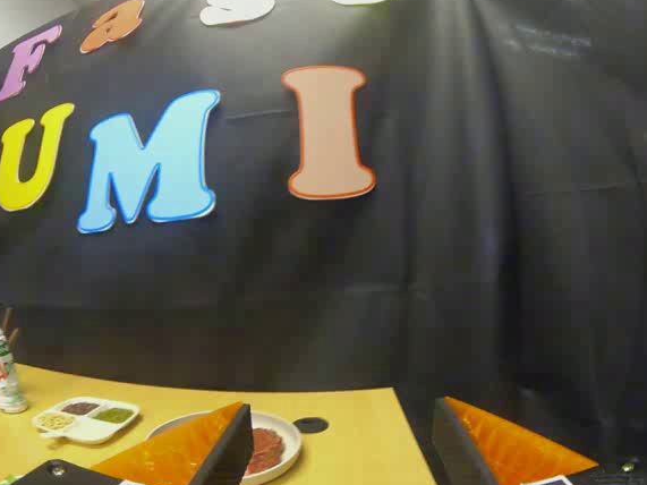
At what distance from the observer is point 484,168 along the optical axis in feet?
1.74

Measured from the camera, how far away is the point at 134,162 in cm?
62.0

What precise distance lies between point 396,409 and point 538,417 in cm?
26.0

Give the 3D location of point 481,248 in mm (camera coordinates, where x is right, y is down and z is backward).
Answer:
(244, 10, -530)

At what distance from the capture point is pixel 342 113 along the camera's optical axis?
617 millimetres

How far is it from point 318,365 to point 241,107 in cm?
55.3

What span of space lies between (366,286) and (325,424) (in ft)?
0.90

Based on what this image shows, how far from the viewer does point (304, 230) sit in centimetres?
61.4

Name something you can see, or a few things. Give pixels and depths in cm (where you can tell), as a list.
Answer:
- white divided tray (85,419): 36.5 cm
- white bottle (0,363)
- white plate (279,448): 33.8 cm

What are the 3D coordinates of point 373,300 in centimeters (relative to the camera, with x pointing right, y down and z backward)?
(8.4, 11.3, -60.7)

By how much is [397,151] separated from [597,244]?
0.38 meters

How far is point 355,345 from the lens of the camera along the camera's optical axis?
23.86 inches

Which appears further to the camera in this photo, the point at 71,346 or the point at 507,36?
the point at 71,346

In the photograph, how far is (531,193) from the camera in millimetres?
496

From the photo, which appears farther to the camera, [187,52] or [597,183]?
[187,52]

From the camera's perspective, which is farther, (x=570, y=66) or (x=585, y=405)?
(x=570, y=66)

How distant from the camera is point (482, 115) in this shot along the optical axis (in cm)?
53.3

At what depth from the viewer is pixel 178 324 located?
0.61 m
